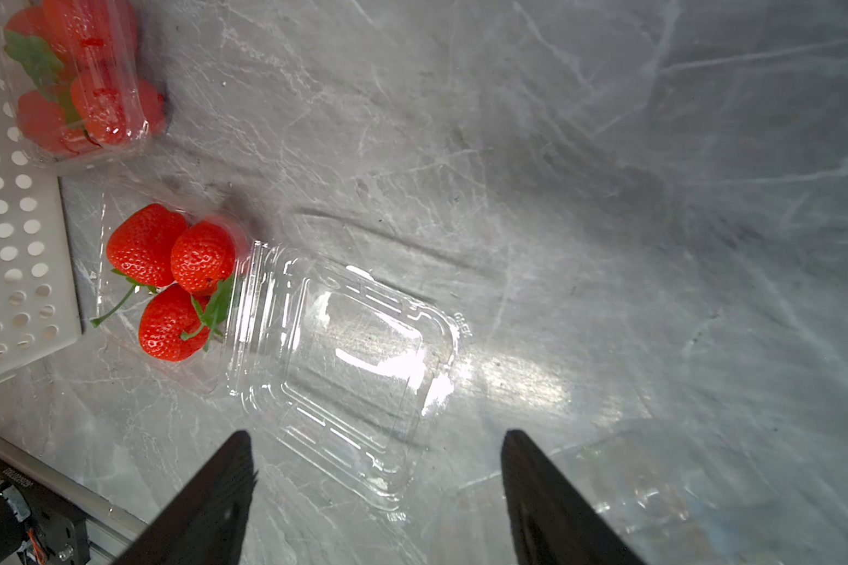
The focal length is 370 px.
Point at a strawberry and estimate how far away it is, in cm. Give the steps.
Location: (171, 332)
Edges: (150, 301), (191, 355)
Size in pixels = √((191 − 150)² + (355 − 301)²) = 68 px
Physical size ≈ 3.8 cm
Distance = focal length × physical size ÷ size in pixels = 370 × 3.8 ÷ 68 = 20.7 cm
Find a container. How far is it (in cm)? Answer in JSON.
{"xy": [58, 6], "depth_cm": 18.6}
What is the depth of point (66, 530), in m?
0.347
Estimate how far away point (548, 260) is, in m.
0.156
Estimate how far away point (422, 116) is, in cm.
16.5
